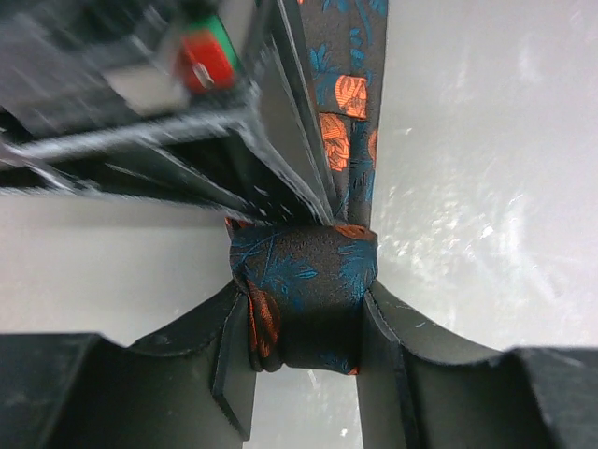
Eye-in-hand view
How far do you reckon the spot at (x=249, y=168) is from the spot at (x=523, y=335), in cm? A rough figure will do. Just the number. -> 14
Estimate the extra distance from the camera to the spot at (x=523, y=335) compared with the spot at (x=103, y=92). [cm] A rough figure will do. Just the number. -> 10
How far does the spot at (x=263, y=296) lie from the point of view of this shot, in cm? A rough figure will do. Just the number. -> 11
